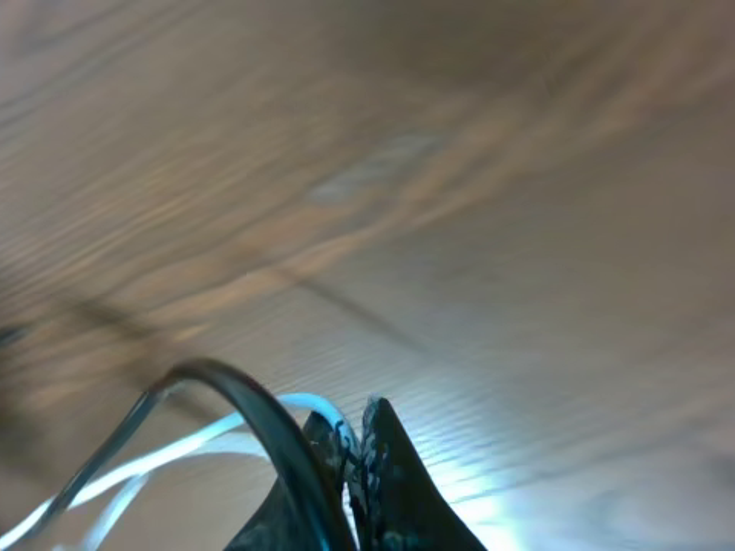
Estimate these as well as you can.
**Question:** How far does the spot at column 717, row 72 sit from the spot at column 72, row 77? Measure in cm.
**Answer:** roughly 40.1 centimeters

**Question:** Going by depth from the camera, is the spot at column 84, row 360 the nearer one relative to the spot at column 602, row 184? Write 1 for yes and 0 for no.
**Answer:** 0

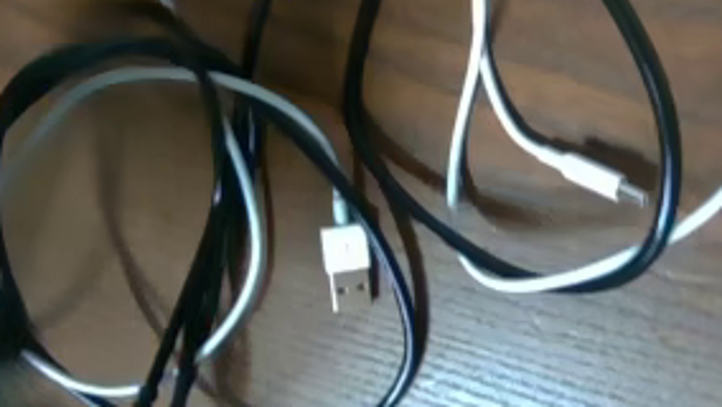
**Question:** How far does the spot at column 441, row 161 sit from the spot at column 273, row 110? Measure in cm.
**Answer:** roughly 5.6 centimeters

